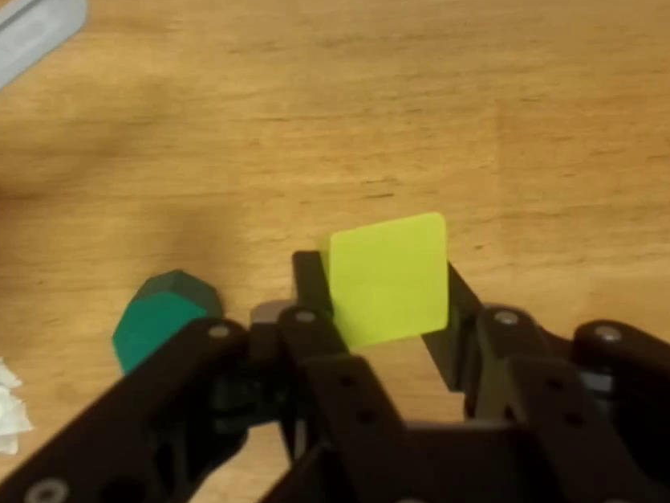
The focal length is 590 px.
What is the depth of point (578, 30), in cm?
24.0
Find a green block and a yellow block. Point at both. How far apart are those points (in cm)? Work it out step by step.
Green block: at (176, 299), depth ≈ 21.3 cm
Yellow block: at (386, 263), depth ≈ 14.0 cm
Offset across the image ≈ 6.3 cm
Depth offset = 21.3 − 14.0 = 7.3 cm
Straight-line distance = √(offset across the image² + depth offset²) = √(6.3² + 7.3²) = 9.6 cm
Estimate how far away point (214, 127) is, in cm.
24.3
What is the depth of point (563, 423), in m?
0.088
